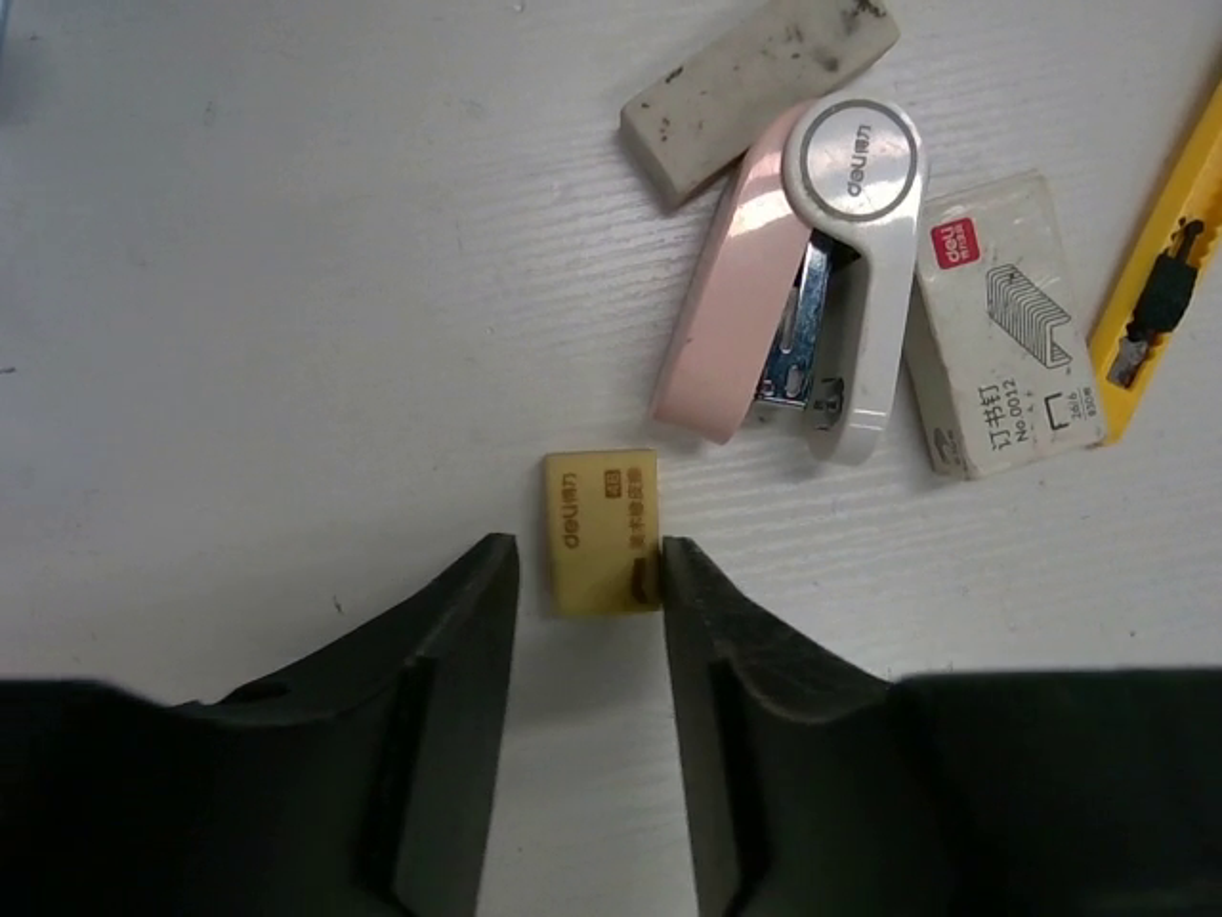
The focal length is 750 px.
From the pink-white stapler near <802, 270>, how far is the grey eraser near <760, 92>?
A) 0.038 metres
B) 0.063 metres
A
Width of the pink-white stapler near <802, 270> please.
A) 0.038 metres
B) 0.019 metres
A
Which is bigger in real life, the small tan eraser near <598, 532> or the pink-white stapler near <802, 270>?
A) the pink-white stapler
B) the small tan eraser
A
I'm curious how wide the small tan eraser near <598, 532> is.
0.023 metres
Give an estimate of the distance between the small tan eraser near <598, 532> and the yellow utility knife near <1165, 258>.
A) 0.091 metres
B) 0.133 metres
B
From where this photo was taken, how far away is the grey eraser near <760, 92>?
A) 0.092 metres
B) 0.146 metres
B
